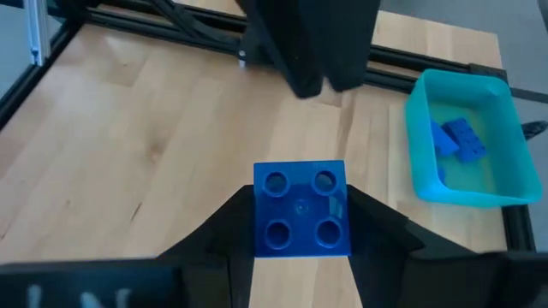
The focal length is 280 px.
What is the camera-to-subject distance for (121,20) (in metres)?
0.485

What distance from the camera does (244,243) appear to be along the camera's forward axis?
74 millimetres

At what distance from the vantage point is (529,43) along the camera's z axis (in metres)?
1.610

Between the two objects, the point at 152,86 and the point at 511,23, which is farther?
the point at 511,23

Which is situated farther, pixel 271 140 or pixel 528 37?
pixel 528 37

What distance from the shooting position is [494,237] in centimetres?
36.7

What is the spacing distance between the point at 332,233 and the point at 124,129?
1.305ft

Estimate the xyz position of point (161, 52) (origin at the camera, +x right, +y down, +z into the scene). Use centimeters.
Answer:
(-19.2, -17.2, 47.2)

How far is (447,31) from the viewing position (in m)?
0.526

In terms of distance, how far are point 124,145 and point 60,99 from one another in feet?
0.451

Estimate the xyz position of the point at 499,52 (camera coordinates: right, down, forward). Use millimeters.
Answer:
(415, -187, 510)

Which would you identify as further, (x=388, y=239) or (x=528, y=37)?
(x=528, y=37)

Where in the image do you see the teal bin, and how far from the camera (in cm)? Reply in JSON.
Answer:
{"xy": [463, 146], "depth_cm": 39.8}

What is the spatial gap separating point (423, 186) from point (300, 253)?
0.329 m

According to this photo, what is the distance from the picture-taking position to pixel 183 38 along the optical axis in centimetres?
47.6

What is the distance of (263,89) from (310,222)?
378mm

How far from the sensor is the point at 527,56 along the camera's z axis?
1.563m

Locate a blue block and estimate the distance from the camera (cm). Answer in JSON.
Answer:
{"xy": [301, 210], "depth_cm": 9.5}

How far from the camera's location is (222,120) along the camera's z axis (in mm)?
421
